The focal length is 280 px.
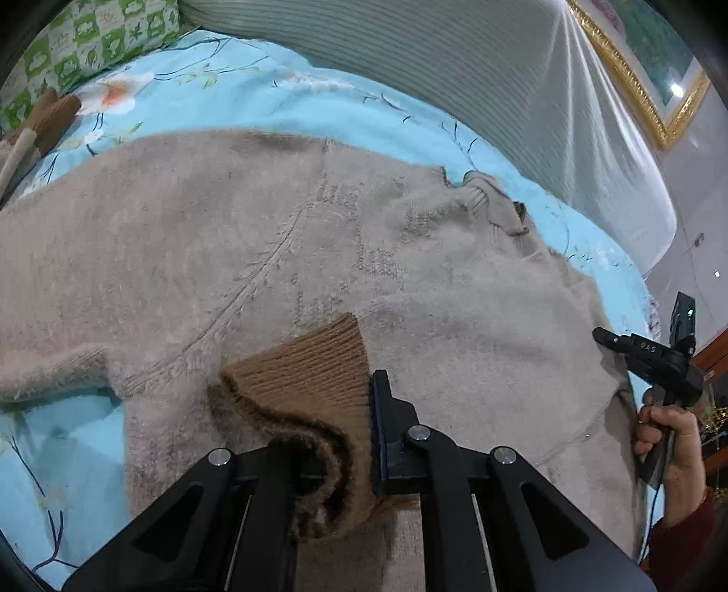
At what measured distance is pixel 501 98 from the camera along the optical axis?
0.994 feet

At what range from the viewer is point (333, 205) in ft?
0.568

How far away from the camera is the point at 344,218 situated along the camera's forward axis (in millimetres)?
172

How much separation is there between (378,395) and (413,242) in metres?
0.119

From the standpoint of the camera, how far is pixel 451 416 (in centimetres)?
13.4

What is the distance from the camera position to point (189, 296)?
0.369 feet

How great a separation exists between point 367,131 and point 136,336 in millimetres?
246

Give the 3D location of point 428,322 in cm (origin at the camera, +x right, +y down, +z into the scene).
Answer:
(3.8, 1.0, 15.4)

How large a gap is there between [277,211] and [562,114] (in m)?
0.509

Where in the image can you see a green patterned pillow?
(91, 36)

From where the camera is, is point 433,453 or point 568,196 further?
point 568,196

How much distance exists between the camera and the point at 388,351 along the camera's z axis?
0.454 ft

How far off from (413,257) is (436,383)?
0.266 feet

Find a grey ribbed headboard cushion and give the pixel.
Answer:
(455, 68)

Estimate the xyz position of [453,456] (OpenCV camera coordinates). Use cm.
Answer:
(2.6, 4.2, 6.6)

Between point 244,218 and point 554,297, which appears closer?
point 244,218

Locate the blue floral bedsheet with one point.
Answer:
(59,455)

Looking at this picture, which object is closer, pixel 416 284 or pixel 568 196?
pixel 416 284

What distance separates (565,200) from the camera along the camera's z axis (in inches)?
17.45

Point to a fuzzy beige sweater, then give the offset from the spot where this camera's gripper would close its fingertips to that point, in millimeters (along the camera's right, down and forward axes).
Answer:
(227, 237), offset (-70, -70, 4)

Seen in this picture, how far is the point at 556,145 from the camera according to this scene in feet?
1.163
